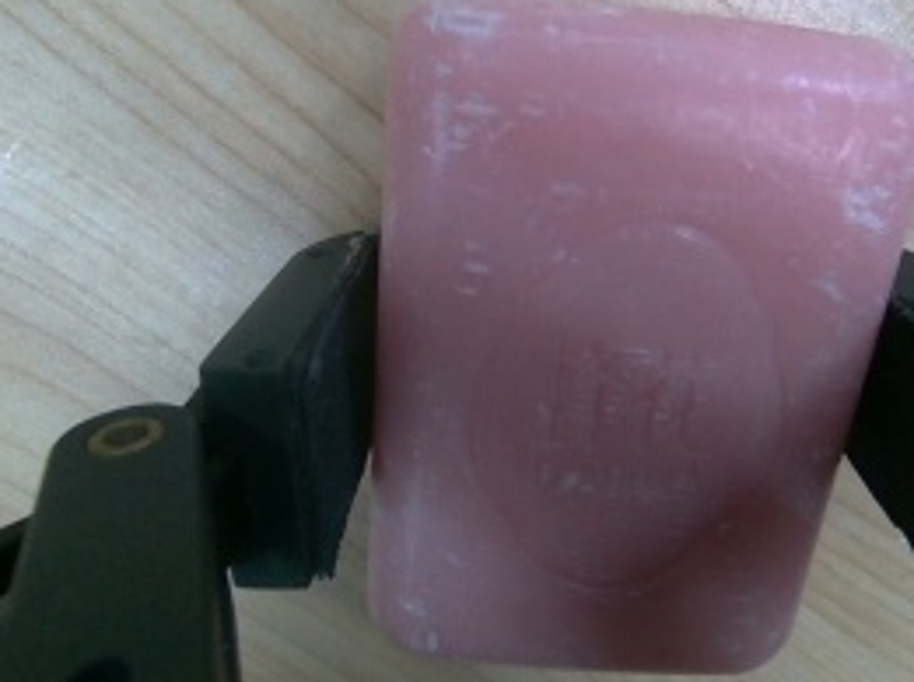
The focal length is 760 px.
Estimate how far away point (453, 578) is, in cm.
7.9
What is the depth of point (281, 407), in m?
0.064
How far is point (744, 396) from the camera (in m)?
0.074
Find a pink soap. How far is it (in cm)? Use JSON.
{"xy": [656, 166], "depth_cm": 6.6}
